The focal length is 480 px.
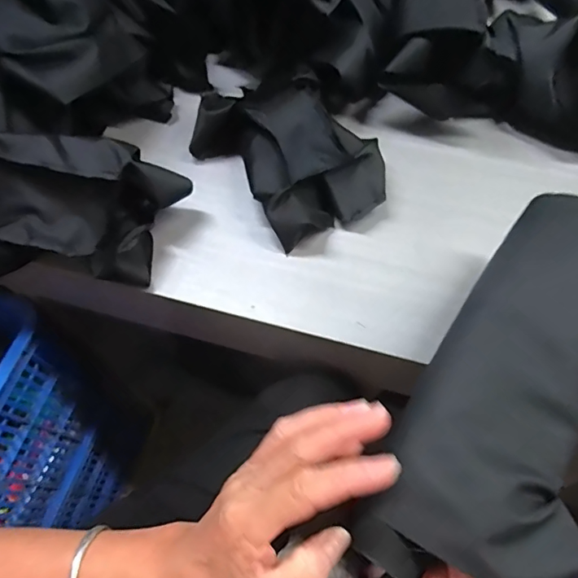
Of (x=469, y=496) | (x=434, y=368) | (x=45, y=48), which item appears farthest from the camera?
(x=45, y=48)

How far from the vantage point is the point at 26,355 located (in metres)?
0.62

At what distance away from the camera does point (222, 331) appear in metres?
0.59

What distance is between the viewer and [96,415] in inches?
34.23

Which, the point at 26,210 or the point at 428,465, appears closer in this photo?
the point at 428,465

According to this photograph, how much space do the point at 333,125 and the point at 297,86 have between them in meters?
0.07

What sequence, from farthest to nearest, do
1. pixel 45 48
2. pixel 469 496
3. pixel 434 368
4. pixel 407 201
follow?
pixel 407 201 → pixel 45 48 → pixel 434 368 → pixel 469 496

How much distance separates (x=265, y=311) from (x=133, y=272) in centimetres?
13.4

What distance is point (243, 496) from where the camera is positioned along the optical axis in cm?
26.4

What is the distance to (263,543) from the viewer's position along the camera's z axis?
256 mm

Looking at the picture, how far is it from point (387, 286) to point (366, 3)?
32.9 centimetres

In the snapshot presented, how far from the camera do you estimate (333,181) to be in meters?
0.48

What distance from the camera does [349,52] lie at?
50.7 centimetres

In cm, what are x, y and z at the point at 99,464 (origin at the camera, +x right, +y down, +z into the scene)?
(-37.0, 34.3, 93.4)

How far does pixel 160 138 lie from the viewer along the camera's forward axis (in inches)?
22.19

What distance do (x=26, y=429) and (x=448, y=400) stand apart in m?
0.61

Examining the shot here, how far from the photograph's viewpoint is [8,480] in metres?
0.67

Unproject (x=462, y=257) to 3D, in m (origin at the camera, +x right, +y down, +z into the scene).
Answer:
(0.180, -0.032, 0.495)

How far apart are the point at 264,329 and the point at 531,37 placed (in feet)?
1.43

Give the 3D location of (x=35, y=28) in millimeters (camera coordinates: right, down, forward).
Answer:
(-238, -245, 449)

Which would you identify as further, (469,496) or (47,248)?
(47,248)

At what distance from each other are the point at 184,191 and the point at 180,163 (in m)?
0.09

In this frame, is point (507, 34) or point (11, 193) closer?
point (11, 193)
